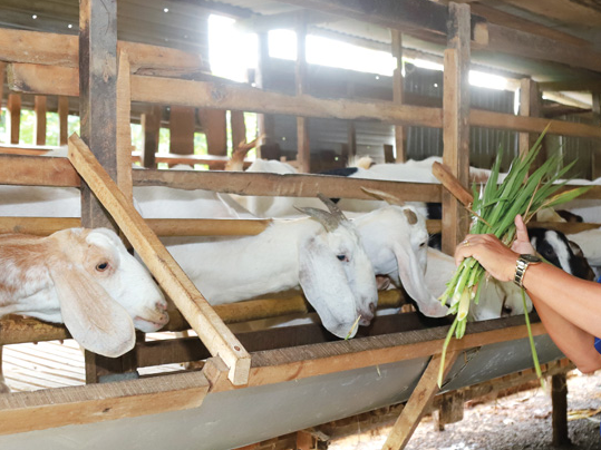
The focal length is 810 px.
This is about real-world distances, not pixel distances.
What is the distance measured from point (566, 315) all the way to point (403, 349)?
70 centimetres

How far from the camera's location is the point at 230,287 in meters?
3.26

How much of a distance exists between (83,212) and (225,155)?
565cm

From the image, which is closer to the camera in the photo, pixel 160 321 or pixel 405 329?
pixel 160 321

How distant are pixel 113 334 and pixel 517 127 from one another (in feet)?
8.96

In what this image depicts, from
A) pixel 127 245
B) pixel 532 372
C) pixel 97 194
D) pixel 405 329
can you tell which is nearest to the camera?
pixel 97 194

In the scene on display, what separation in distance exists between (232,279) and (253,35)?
5.34 meters

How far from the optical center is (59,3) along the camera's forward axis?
778cm

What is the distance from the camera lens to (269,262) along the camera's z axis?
3.21 meters

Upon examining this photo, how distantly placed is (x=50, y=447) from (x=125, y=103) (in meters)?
1.14

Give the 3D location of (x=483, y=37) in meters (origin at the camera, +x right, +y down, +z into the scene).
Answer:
(0.88, -0.91, 3.90)

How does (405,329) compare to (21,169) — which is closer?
(21,169)

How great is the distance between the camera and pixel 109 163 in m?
2.53

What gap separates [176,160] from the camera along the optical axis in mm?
8099

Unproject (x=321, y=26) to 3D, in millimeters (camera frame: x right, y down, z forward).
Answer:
(214, -1956, 8057)

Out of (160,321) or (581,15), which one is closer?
(160,321)

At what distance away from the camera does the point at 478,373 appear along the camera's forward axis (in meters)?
3.44

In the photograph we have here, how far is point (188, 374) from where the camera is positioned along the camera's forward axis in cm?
193

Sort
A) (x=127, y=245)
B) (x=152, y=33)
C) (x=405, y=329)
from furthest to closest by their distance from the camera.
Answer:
1. (x=152, y=33)
2. (x=405, y=329)
3. (x=127, y=245)

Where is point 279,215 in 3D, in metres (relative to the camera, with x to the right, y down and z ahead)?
(-0.12, -0.05, 4.61)

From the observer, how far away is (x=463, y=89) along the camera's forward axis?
12.3ft

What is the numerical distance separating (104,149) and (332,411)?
1.12m

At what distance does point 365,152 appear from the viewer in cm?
1056
